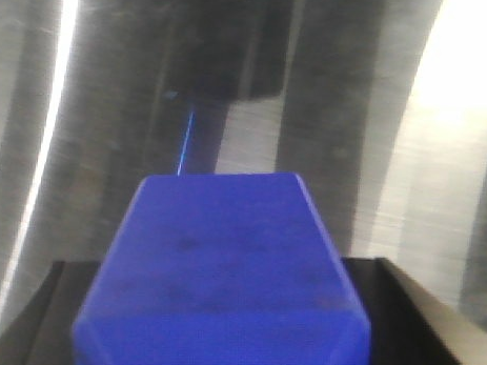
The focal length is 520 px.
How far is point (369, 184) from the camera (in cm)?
21.5
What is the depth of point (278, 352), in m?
0.066
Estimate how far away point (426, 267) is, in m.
0.220
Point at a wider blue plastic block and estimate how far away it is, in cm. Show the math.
Pixel: (222, 315)
Edges: (86, 298), (357, 298)
Span in the image = 357 - 86 = 271 px
True span: about 3.8 cm
Depth = focal length * true span / span in the image = 520 * 3.8 / 271 = 7.3 cm
